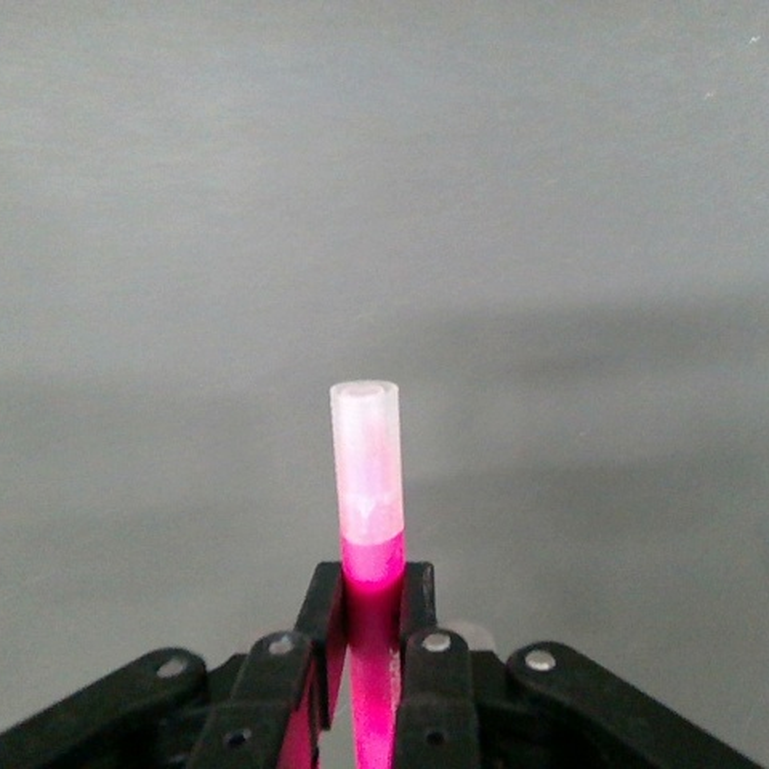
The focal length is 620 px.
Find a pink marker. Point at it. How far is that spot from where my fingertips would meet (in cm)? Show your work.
Where the fingertips would meet: at (376, 626), depth ≈ 16.4 cm
Pink marker: at (366, 407), depth ≈ 13.9 cm
Forward = object depth - fingertip depth = 13.9 - 16.4 = -2.5 cm
Right of the fingertips ≈ -0.1 cm
Down from the fingertips ≈ -5.9 cm
Total distance = √(forward² + right² + down²) = √((-2.5)² + (-0.1)² + (-5.9)²) = 6.4 cm
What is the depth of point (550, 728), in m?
0.104
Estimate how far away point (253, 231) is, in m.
0.255
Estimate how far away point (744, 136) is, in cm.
24.7
